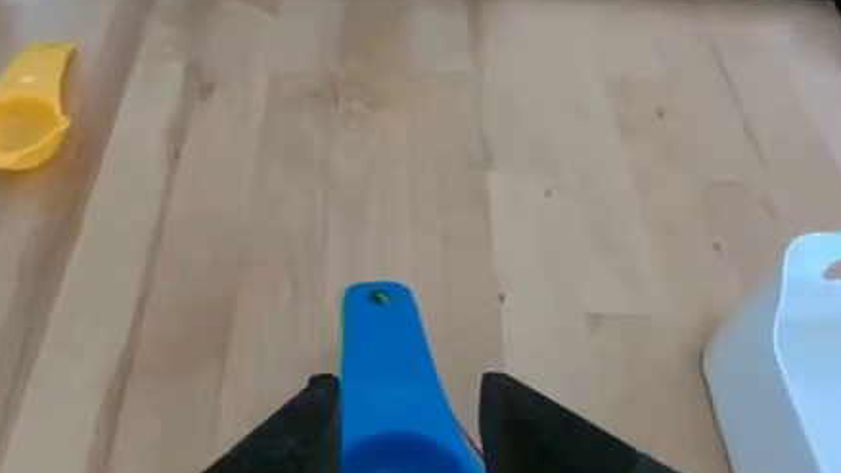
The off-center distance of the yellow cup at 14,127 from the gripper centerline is 20.6 cm left.
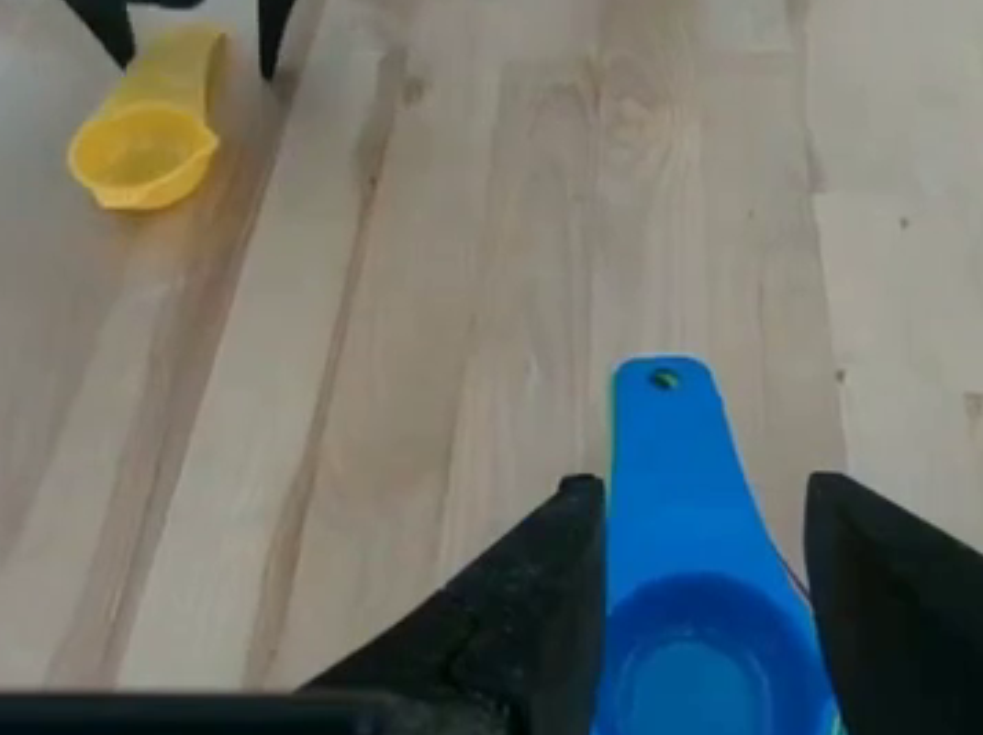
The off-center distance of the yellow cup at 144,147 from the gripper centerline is 20.5 cm left.
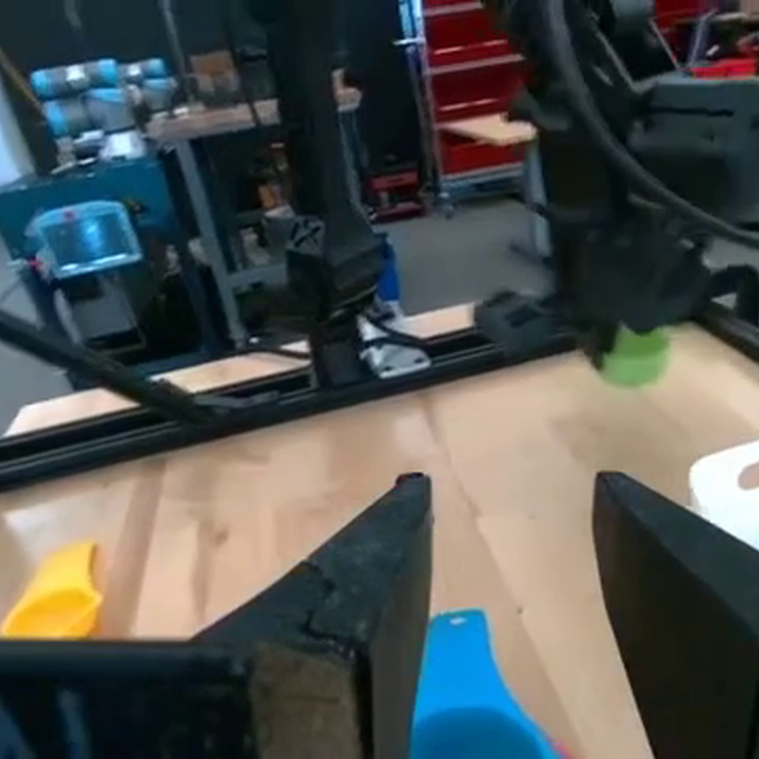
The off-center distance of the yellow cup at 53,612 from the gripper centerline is 26.0 cm left.
